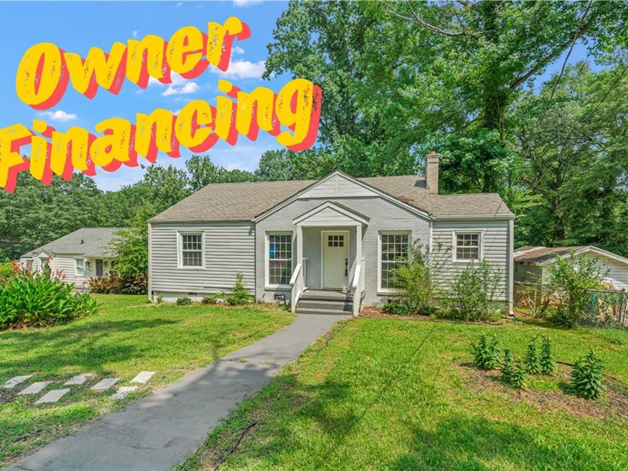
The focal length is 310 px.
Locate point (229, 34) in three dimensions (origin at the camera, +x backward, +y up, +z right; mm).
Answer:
(-7995, 5073, -2115)

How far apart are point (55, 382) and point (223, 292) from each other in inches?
300

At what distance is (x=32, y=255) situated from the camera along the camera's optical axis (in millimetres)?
26538

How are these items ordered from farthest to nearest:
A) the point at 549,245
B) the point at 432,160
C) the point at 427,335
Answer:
the point at 549,245, the point at 432,160, the point at 427,335

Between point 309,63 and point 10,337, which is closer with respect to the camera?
point 10,337

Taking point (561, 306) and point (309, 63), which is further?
point (309, 63)

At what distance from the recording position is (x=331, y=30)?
23.4 m

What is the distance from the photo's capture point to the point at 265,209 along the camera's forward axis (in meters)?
12.9

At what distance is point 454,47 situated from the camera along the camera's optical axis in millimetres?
15355

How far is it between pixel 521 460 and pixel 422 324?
5.99m

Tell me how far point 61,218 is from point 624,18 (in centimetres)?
5099

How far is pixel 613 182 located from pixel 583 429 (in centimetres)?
1907

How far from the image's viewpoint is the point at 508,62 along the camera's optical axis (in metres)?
12.4

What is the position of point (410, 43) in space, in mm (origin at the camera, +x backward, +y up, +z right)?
(-17057, 10637, 5342)

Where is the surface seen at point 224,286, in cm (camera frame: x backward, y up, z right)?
(-1279, -206, -358)

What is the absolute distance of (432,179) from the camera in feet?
41.0

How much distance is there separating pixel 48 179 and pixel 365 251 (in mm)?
9590

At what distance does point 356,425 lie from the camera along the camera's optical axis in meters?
3.68

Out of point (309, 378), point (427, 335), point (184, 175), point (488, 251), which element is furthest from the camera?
point (184, 175)

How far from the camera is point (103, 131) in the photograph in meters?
9.15

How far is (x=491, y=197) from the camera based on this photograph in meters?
11.1

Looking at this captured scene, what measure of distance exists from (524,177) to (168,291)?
23.1 meters

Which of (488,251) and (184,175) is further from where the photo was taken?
(184,175)
